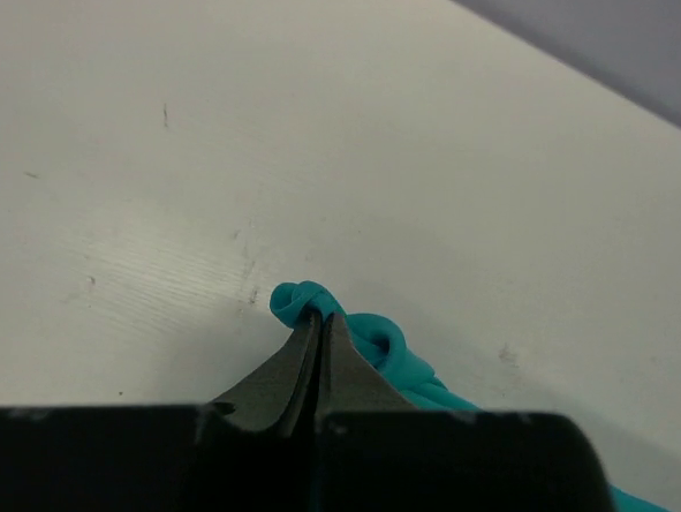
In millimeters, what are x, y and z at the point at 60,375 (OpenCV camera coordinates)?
(-163, 69, 260)

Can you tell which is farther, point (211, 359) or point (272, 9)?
point (272, 9)

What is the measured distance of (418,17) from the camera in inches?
14.22

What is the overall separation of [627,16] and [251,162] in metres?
0.298

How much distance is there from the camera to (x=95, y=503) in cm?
2.9

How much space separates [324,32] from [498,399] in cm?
29.9

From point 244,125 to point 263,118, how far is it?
0.045 ft

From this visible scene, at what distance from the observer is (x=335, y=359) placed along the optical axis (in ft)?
0.327

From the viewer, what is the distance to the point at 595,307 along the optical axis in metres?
0.363

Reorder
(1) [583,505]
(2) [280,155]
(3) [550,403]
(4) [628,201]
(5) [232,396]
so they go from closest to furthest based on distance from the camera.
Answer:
(1) [583,505] < (5) [232,396] < (2) [280,155] < (3) [550,403] < (4) [628,201]

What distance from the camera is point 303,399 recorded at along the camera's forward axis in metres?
0.080

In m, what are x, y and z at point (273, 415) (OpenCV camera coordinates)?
(-0.010, 0.024, 0.068)

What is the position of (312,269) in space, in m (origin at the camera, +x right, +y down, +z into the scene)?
(-0.019, 0.009, 0.308)

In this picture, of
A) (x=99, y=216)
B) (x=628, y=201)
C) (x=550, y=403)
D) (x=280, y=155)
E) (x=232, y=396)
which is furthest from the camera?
(x=628, y=201)

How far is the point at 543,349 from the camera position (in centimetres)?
34.5

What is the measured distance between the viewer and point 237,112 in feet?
1.021

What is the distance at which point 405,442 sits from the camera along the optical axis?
0.031m

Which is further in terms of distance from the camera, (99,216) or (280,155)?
(280,155)

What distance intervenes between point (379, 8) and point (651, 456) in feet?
1.365

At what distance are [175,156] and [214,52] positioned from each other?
0.262ft

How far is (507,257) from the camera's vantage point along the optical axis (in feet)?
1.144

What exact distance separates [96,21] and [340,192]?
0.636ft
